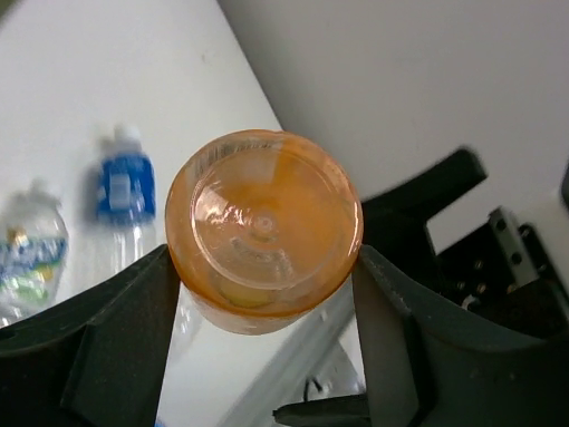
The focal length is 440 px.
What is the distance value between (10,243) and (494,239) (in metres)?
0.377

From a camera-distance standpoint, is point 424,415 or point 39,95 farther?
point 39,95

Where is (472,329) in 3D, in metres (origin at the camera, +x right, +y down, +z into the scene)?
(0.033, 0.020, 0.076)

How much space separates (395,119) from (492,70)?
16.9 cm

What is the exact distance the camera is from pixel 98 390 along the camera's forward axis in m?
0.085

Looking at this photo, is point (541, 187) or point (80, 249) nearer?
point (80, 249)

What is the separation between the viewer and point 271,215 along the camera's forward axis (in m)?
0.136

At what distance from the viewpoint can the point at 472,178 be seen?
230 millimetres

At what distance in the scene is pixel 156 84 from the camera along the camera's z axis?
2.027 feet

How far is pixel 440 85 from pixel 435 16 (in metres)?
0.104

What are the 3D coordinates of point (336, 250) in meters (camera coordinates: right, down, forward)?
(0.016, 0.011, 0.133)

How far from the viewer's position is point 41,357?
65 millimetres

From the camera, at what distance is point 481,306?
227mm

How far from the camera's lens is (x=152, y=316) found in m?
0.118

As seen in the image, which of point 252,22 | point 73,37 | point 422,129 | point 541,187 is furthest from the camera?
point 252,22

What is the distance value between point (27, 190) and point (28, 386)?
45.7 centimetres

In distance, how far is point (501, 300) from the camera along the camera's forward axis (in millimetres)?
211

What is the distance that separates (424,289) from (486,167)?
0.675m

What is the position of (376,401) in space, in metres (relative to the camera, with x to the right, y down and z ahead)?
(0.024, 0.048, 0.112)

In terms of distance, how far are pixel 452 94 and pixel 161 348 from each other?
2.215ft

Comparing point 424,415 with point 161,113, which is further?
point 161,113

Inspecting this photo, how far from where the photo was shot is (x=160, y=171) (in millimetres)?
582

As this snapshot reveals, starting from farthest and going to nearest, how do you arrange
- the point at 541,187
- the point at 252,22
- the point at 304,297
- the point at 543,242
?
1. the point at 252,22
2. the point at 541,187
3. the point at 543,242
4. the point at 304,297
